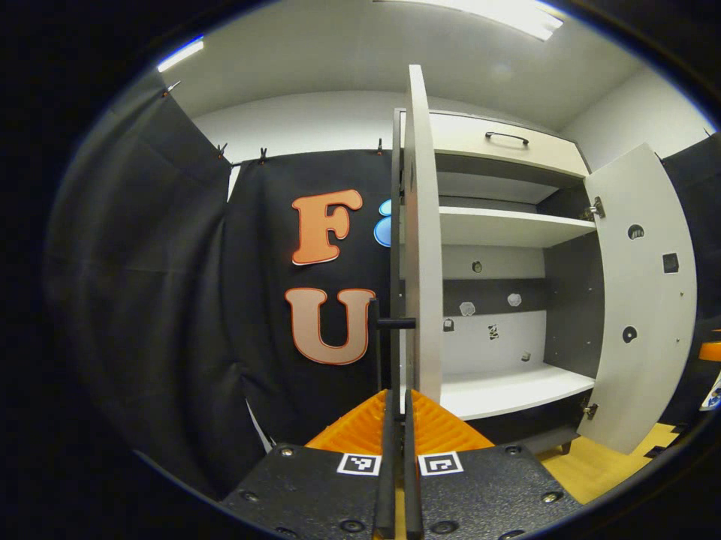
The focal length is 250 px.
Along the camera's viewing axis, point column 308, row 137 is 122.8 centimetres out.
The depth at point column 244, row 131 is 129.7 centimetres.
As for point column 493, row 122 and point column 366, row 151, the farther away is point column 366, row 151.
Point column 301, row 134 has a depth from the camera of 123.9 centimetres.
Relative to the camera, point column 273, row 298 sits at a depth of 82.1 centimetres.
The depth at point column 228, row 228 is 77.9 centimetres.
Between point column 366, row 151 and point column 308, row 137, the distance is 62.6 centimetres.
